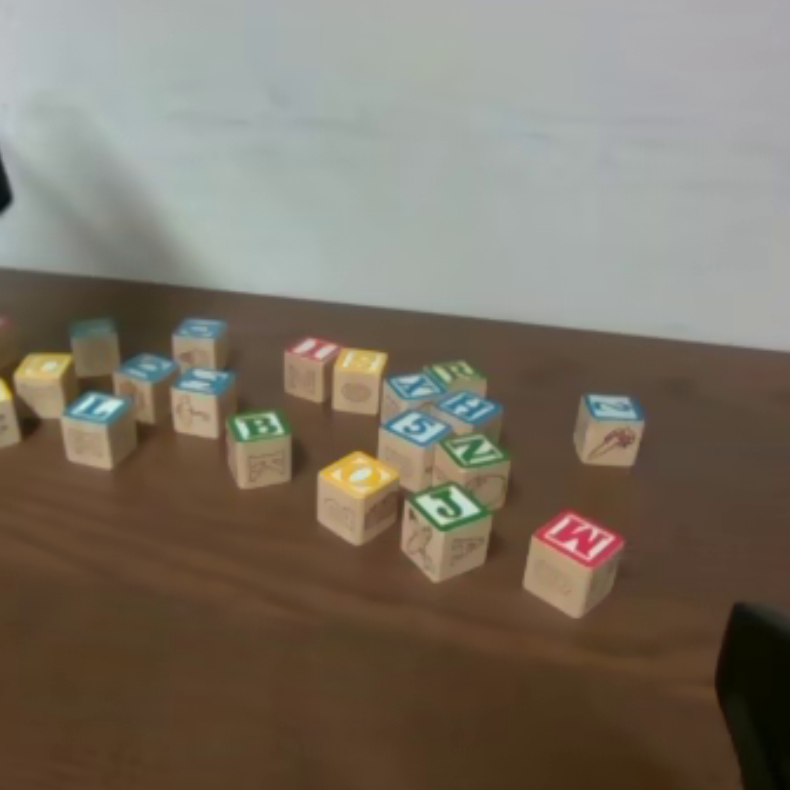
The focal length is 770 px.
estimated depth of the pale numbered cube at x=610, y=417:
42.6 centimetres
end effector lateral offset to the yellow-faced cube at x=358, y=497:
Right: 2.1 centimetres
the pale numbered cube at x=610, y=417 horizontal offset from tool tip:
Right: 16.5 centimetres
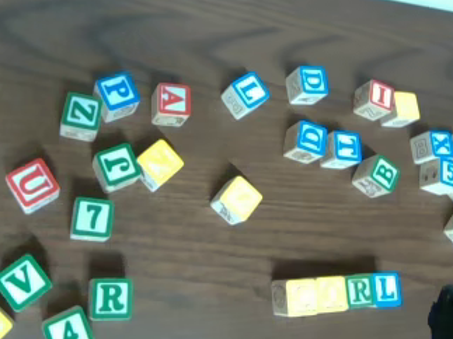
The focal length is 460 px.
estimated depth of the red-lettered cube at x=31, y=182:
34.9 centimetres
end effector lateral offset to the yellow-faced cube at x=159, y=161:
Left: 4.1 centimetres
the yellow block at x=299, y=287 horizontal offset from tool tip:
Right: 8.0 centimetres
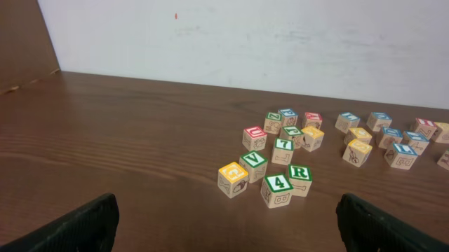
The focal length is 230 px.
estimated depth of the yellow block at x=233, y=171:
30.2 centimetres
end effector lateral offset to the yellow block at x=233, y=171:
Right: 1.0 centimetres
